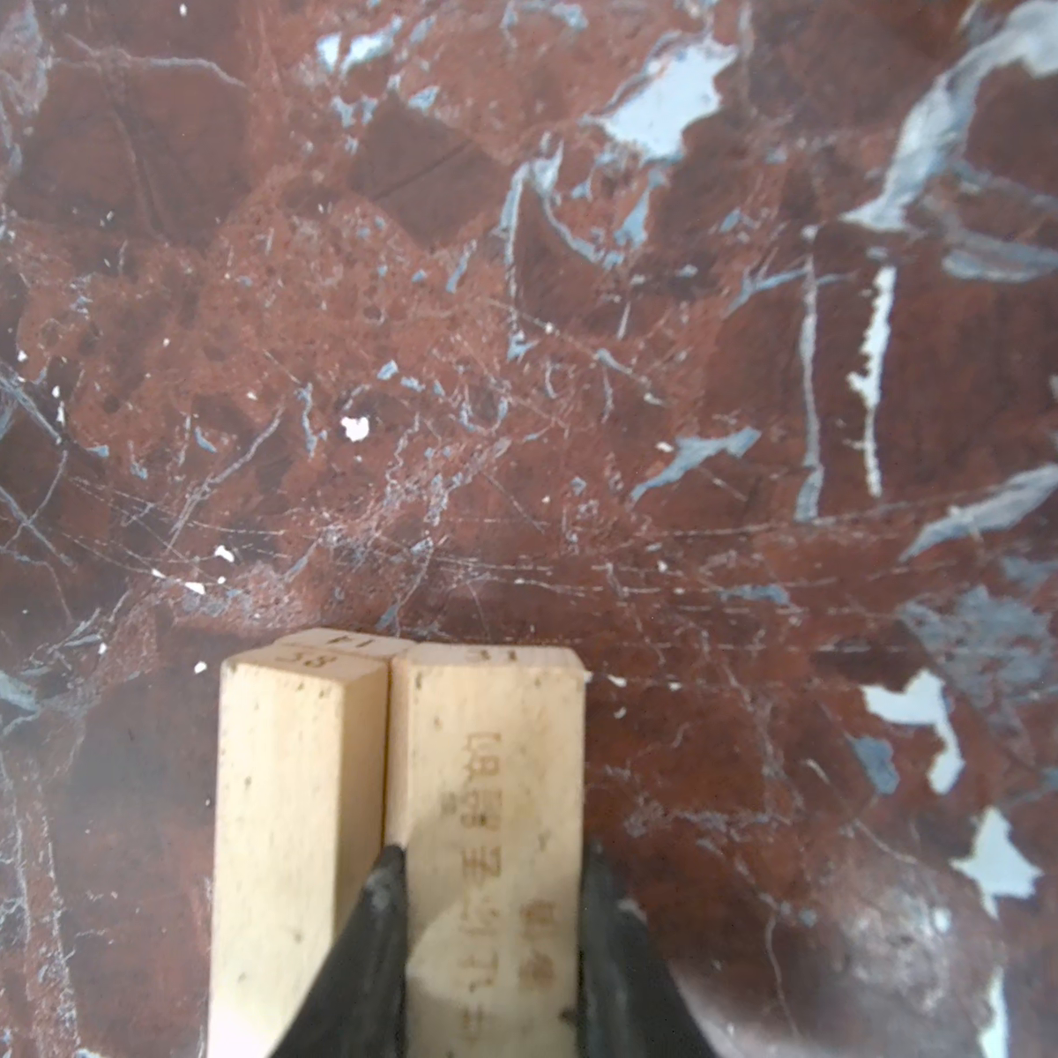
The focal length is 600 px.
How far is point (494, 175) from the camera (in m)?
0.113
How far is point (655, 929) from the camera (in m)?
0.106
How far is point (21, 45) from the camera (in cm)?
15.3
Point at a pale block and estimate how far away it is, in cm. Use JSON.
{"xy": [485, 707], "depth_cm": 8.3}
